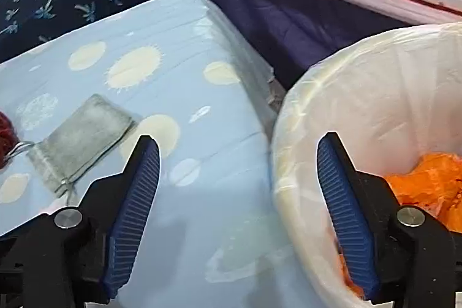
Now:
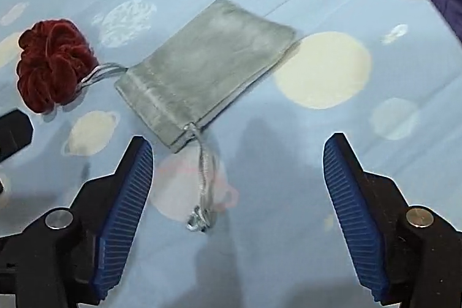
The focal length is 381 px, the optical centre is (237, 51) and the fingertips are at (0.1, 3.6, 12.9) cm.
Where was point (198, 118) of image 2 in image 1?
[69, 176]
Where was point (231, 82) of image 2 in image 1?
[91, 152]
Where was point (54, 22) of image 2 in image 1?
out of view
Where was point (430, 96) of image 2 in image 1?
[211, 156]
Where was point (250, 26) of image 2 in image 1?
[108, 113]
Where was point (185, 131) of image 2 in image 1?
[62, 184]
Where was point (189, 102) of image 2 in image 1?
[66, 165]
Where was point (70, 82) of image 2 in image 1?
out of view
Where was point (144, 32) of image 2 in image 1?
[48, 119]
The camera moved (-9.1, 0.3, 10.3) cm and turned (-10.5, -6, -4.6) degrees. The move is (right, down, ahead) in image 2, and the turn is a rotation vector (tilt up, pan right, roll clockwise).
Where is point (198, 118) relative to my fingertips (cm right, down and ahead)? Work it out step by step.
Same point in image 1: (69, 176)
Lens distortion: too large to triangulate
Estimated depth ≈ 19.8 cm
Right of the camera = (x − centre x) × depth ÷ focal length = (198 − 237) × 19.8 ÷ 381 = -2.0 cm
Down from the camera = (y − centre y) × depth ÷ focal length = (118 − 51) × 19.8 ÷ 381 = 3.5 cm
From the fingertips = (right, down, depth) − fingertips = (-2.0, 3.5, 19.8) − (0.1, 3.6, 12.9) = (-2.1, -0.1, 6.9) cm
Between the fingers? no
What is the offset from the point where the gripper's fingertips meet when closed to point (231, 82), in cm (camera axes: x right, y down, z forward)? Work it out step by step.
Same point in image 1: (91, 152)
Lens distortion: too large to triangulate
Estimated depth ≈ 21.1 cm
Right of the camera = (x − centre x) × depth ÷ focal length = (231 − 237) × 21.1 ÷ 381 = -0.3 cm
Down from the camera = (y − centre y) × depth ÷ focal length = (82 − 51) × 21.1 ÷ 381 = 1.7 cm
From the fingertips = (right, down, depth) − fingertips = (-0.3, 1.7, 21.1) − (0.1, 3.6, 12.9) = (-0.4, -1.9, 8.2) cm
Between the fingers? no
